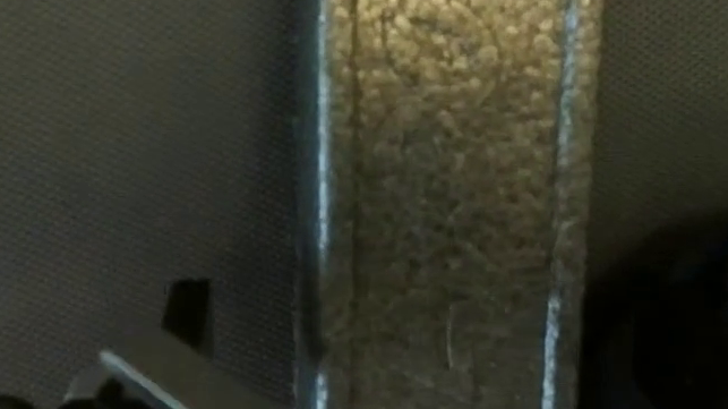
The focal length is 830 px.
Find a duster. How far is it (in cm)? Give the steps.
Position in the image: (452, 159)
Edges: (302, 160), (591, 170)
Size in the image = √((591 - 302)² + (170 - 160)²) = 289 px
Actual size ≈ 4.9 cm
Depth = focal length × actual size / size in the image = 830 × 4.9 / 289 = 14.1 cm
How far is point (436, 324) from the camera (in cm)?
14.7
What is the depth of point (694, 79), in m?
0.16
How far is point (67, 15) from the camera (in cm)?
15.1
